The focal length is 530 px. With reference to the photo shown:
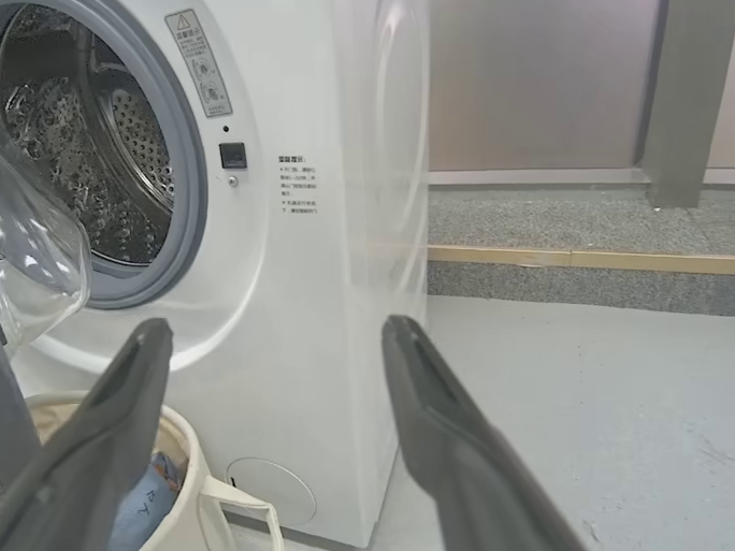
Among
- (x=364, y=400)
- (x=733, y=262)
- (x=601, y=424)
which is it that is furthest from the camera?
(x=733, y=262)

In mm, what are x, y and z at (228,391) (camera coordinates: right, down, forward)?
(-145, 121, 539)

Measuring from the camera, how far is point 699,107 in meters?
1.134

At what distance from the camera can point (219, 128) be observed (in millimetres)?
422

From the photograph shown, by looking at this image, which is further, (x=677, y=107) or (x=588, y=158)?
(x=588, y=158)

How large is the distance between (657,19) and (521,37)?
0.850 feet

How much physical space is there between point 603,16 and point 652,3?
91 mm

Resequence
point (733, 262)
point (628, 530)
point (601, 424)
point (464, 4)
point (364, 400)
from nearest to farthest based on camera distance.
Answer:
1. point (364, 400)
2. point (628, 530)
3. point (601, 424)
4. point (733, 262)
5. point (464, 4)

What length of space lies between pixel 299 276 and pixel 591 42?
1.041m

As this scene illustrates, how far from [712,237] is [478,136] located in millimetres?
518

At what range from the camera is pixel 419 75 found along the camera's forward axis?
66.8cm

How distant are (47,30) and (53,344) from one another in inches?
14.48

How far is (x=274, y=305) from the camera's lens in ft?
1.549

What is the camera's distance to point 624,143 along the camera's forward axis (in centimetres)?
128.5

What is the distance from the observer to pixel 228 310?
1.672 ft

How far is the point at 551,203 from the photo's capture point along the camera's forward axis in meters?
1.253

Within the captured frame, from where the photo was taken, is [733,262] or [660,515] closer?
[660,515]

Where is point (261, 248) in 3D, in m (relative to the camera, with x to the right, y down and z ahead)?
(-0.092, -0.023, 0.448)

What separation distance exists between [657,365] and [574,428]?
0.748 feet

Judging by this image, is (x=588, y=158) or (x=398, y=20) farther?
(x=588, y=158)

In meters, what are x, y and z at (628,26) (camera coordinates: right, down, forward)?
(0.536, -0.520, 1.168)

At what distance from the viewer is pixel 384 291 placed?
1.900 feet

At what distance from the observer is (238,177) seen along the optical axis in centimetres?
44.0
